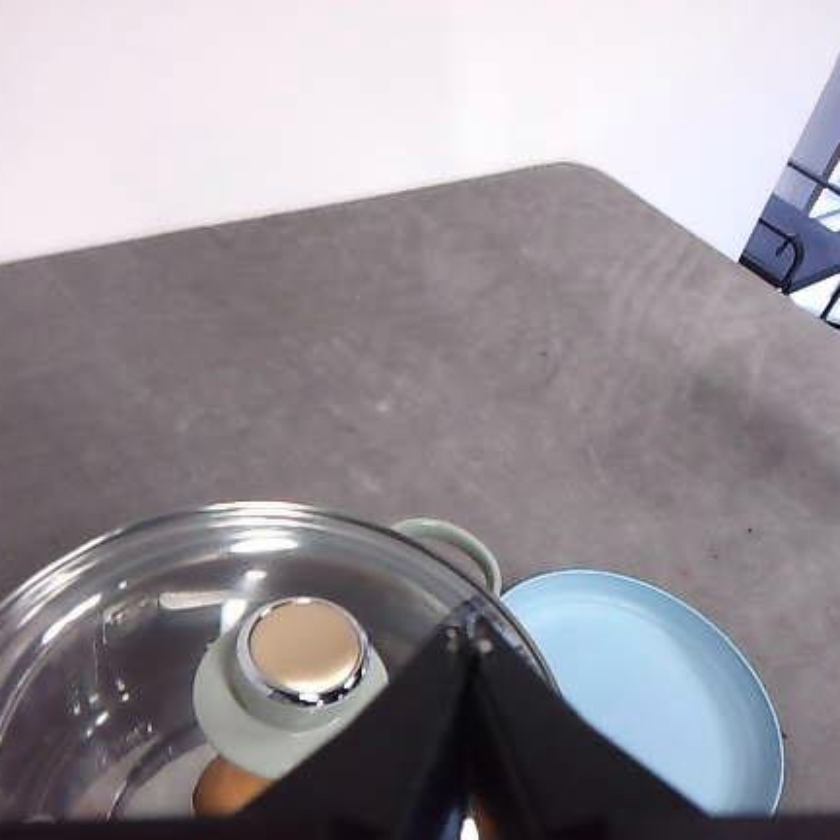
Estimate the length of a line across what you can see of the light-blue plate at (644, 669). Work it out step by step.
Real size ≈ 19.6 cm
Edge pixels: (526, 580), (782, 772)
Size in the image = √((782 − 526)² + (772 − 580)²) = 320 px
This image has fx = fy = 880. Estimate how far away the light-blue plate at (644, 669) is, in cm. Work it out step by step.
Depth = focal length × real size / size in the image = 880 × 19.6 / 320 = 53.9 cm
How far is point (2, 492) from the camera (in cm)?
56.5
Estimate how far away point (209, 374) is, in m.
0.699
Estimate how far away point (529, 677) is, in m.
0.108
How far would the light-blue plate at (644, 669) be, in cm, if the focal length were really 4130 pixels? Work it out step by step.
Depth = focal length × real size / size in the image = 4130 × 19.6 / 320 = 253.0 cm
